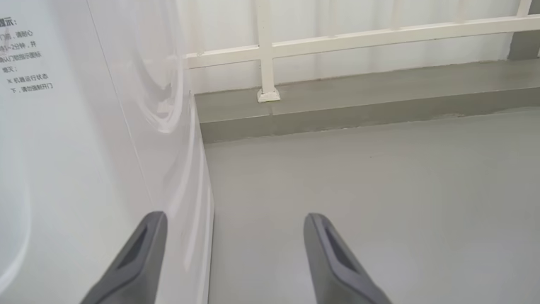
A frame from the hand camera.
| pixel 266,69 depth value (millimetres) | 1025 |
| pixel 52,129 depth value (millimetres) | 219 |
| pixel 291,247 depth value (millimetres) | 665 |
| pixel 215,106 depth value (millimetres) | 1073 |
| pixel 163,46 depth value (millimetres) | 429 |
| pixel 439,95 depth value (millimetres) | 1029 |
